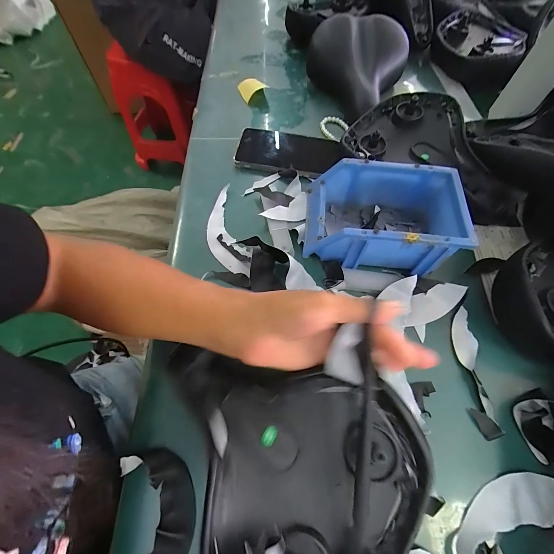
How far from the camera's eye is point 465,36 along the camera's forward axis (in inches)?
24.20

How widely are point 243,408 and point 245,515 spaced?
7.0cm

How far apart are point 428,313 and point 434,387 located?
0.080 m

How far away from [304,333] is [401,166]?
10.47 inches

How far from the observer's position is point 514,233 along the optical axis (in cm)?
38.8

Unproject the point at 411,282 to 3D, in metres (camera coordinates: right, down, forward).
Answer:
(0.159, 0.006, 0.327)

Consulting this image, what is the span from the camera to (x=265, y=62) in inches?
26.55

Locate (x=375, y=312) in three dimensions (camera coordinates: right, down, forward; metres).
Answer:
(0.071, 0.026, 0.199)

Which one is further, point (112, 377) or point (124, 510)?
point (112, 377)

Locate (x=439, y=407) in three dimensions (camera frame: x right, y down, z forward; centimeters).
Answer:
(16.7, 13.3, 28.2)

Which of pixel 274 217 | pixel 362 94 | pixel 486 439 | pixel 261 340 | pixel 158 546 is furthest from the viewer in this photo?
pixel 362 94

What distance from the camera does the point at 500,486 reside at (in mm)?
251

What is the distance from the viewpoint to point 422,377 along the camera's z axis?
294mm

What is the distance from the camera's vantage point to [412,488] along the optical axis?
0.697 ft

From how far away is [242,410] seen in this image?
23.3cm

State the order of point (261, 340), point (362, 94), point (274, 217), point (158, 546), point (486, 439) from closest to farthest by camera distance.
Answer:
1. point (261, 340)
2. point (158, 546)
3. point (486, 439)
4. point (274, 217)
5. point (362, 94)

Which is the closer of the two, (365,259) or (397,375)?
(397,375)

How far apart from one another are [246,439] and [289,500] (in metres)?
0.053

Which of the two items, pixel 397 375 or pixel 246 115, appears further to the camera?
pixel 246 115

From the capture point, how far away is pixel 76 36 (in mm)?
1360

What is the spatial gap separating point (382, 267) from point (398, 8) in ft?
2.350

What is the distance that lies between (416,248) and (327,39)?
521 millimetres

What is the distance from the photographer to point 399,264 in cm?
35.1
